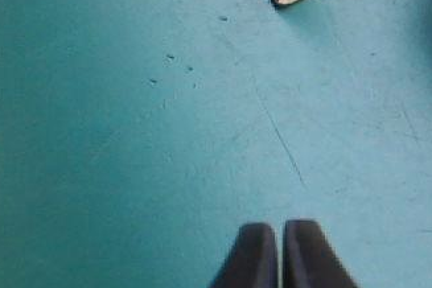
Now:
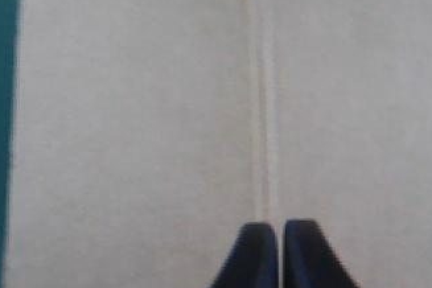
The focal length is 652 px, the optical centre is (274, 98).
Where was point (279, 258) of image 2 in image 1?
on the gripper
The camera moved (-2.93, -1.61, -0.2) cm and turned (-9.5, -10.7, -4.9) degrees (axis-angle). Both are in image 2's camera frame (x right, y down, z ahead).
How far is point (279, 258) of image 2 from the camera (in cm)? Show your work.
Same point in image 1: it moves with the camera, so can't triangulate
Depth: about 10.4 cm
